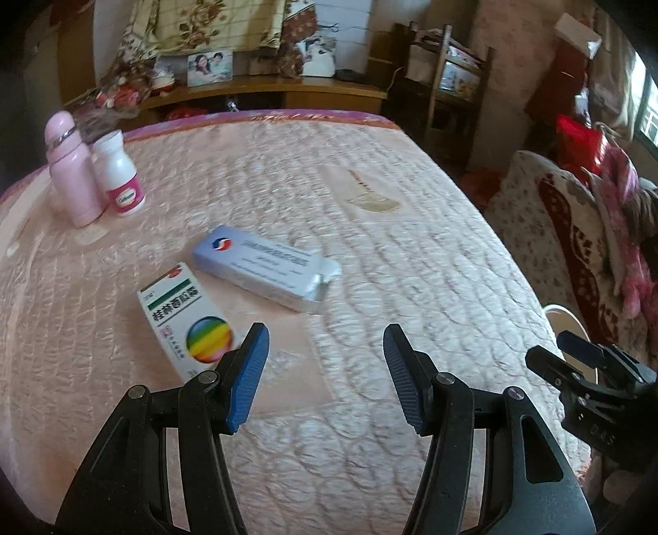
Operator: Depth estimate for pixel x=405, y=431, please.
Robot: 147 mm
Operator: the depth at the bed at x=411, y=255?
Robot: 257 mm
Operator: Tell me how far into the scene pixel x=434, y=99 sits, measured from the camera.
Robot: 979 mm
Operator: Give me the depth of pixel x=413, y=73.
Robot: 1054 mm
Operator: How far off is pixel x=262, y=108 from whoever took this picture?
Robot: 1135 mm
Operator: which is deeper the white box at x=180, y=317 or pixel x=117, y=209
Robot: Pixel x=117, y=209
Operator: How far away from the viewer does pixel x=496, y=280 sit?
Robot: 253 mm
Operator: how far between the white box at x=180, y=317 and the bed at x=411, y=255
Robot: 222 mm
